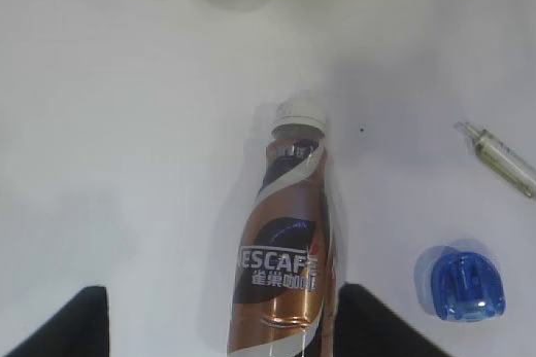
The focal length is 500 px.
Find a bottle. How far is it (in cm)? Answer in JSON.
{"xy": [285, 296], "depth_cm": 26.8}
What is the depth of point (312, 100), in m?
0.346
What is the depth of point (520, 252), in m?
0.311
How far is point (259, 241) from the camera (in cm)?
28.3
